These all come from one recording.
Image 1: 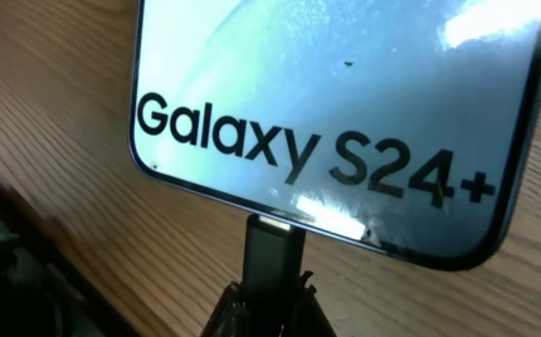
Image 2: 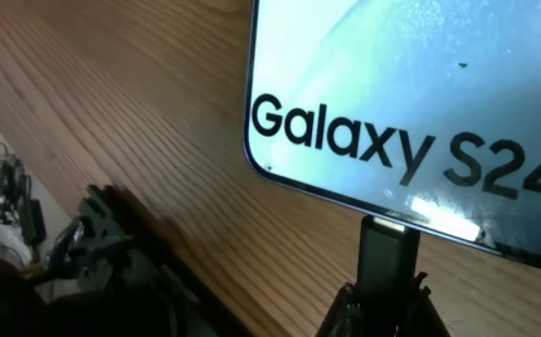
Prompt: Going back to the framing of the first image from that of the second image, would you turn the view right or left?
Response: Right

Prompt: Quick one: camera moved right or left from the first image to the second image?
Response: Left

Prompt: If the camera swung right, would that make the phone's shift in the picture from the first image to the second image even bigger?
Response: No

